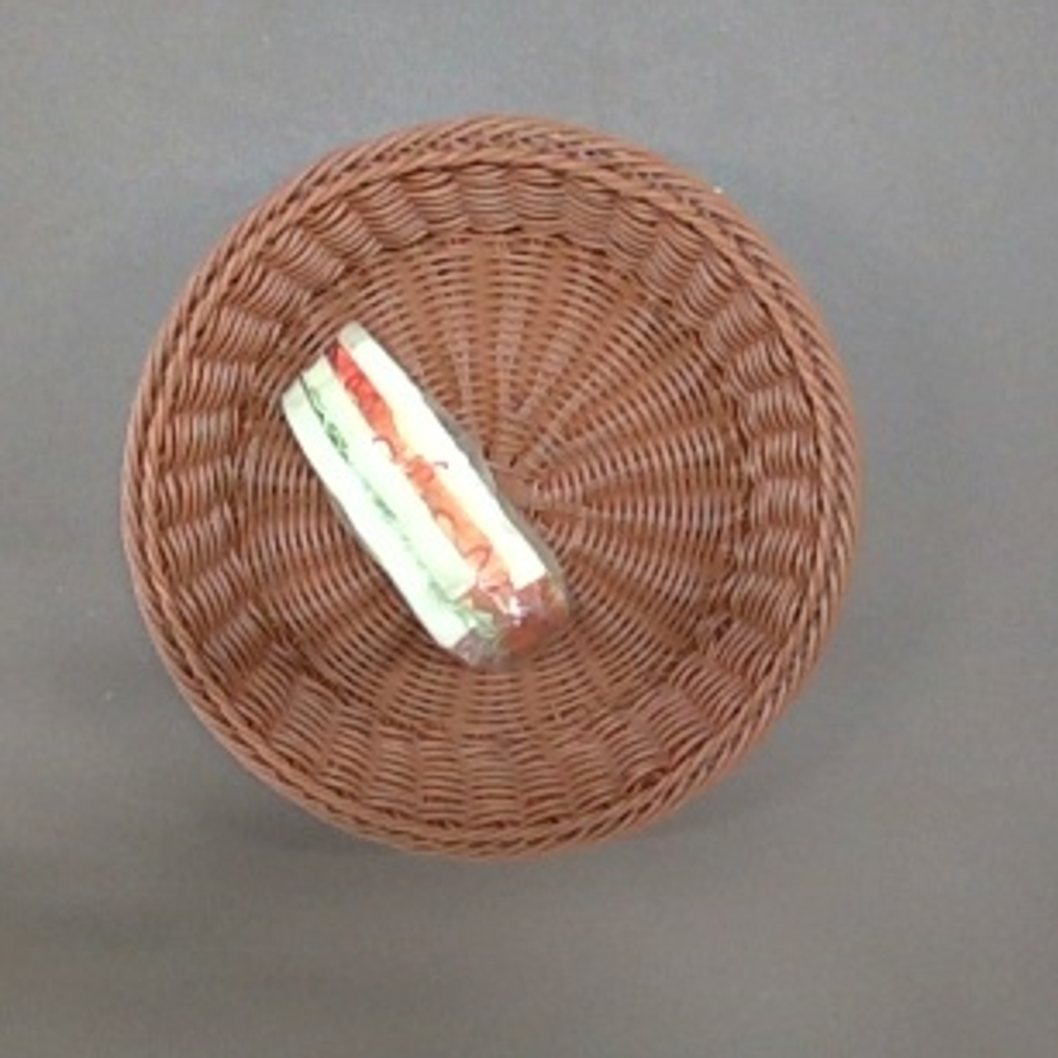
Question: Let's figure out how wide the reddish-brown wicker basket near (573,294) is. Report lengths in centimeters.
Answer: 29 cm or so.

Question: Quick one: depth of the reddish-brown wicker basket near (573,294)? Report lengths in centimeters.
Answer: The reddish-brown wicker basket near (573,294) sits about 55 cm away.

